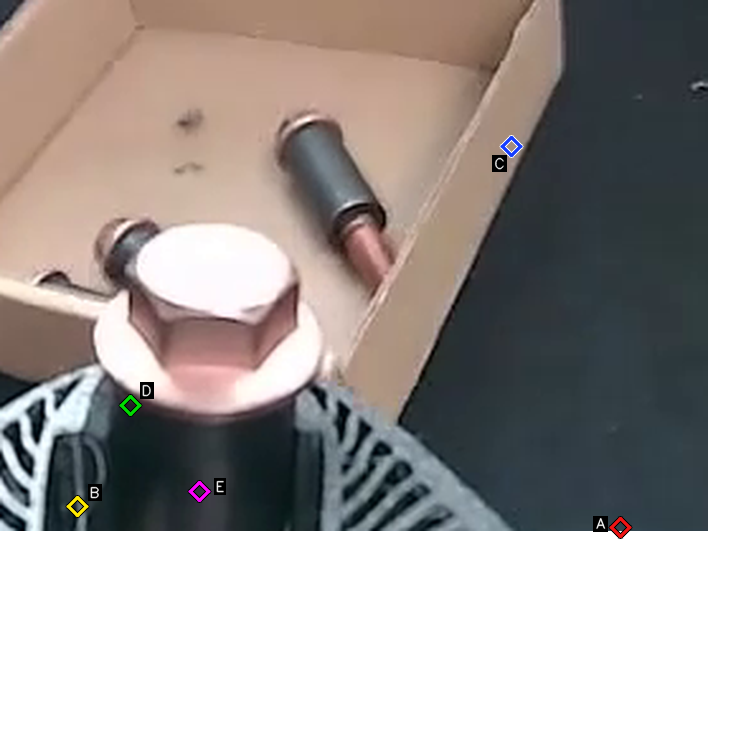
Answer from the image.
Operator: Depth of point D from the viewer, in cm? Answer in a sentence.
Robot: It's about 11.2 centimeters away.
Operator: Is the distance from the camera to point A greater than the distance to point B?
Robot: Yes.
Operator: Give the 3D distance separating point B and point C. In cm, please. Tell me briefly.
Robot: Roughly 22.4 centimeters.
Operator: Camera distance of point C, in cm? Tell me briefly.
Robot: 31.7 centimeters or so.
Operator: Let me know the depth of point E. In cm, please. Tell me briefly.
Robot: Somewhere near 11.4 centimeters.
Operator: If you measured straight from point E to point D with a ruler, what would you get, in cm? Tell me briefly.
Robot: Estimated: 1.1 centimeters.
